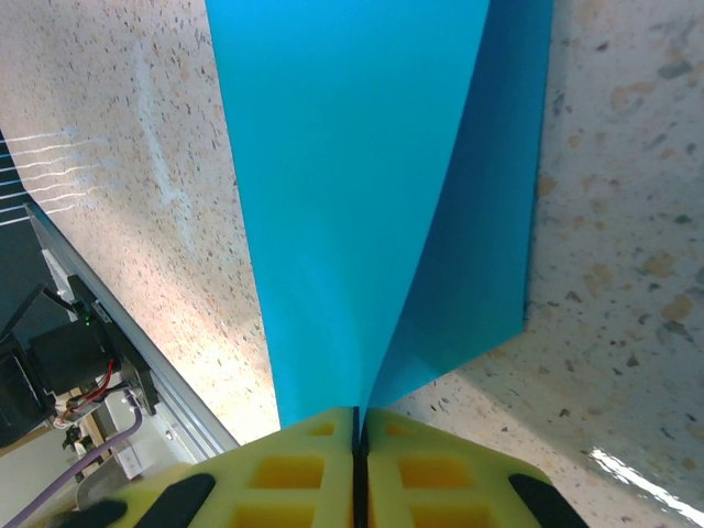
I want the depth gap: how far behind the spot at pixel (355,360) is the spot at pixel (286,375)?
about 4 cm
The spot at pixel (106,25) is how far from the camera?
about 17 cm
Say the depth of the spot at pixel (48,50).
about 25 cm
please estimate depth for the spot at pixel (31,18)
about 25 cm
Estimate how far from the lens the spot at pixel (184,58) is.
about 14 cm
